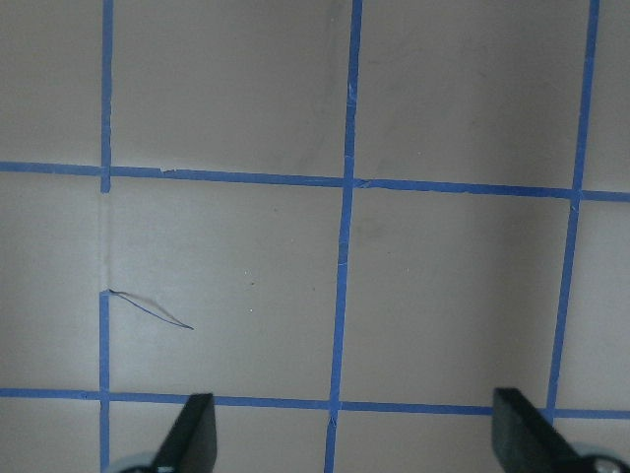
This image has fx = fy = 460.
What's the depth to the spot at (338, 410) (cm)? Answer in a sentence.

The spot at (338, 410) appears at a camera distance of 49.6 cm.

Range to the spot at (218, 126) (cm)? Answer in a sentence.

The distance from the camera to the spot at (218, 126) is 45.9 cm.

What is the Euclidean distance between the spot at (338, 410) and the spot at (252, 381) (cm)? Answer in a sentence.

A straight line from the spot at (338, 410) to the spot at (252, 381) would be 9.8 cm long.

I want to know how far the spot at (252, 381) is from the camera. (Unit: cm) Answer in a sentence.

The camera is separated from the spot at (252, 381) by 49.0 cm.

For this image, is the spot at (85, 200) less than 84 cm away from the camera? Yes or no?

Yes.

